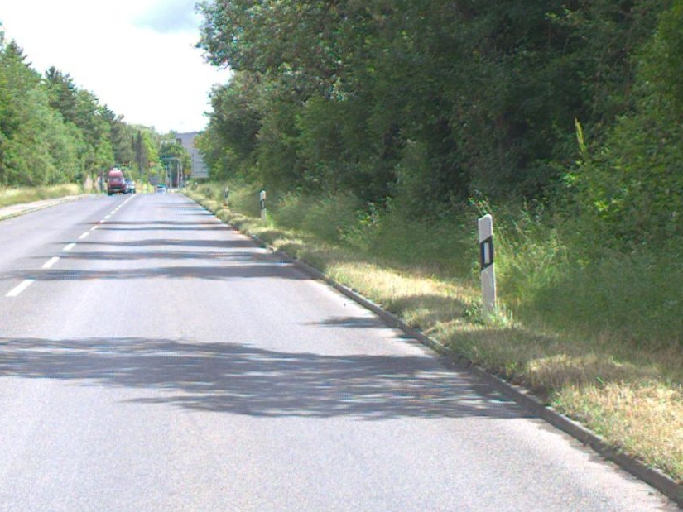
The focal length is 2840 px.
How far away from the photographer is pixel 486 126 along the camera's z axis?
4506 centimetres

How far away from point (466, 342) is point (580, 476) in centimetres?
949

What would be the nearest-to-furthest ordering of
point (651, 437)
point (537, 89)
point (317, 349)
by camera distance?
1. point (651, 437)
2. point (317, 349)
3. point (537, 89)

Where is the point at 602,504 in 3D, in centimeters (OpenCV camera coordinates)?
(121, 115, 1330)

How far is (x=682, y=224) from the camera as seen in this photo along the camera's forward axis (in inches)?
1298

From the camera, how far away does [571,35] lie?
4390cm

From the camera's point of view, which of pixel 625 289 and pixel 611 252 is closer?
pixel 625 289

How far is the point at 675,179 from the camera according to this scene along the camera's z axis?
110 ft

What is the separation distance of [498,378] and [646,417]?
18.1 ft

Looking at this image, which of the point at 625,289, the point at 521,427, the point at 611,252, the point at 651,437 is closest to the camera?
the point at 651,437

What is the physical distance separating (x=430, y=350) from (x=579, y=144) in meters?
17.7

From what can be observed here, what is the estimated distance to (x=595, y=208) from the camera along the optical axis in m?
40.6

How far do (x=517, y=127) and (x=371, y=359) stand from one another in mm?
20830

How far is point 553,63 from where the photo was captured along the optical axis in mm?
43032

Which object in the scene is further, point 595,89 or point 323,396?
point 595,89

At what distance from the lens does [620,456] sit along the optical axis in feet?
51.0

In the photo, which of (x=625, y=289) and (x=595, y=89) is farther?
(x=595, y=89)

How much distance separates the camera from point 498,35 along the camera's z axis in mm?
42391

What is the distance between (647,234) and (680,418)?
64.6 feet

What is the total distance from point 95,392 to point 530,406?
9.87 feet

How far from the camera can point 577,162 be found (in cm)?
4233

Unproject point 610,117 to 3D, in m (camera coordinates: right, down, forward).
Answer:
(4.03, -2.06, 42.69)

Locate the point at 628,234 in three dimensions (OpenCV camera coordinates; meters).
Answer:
(3.52, -0.27, 35.04)
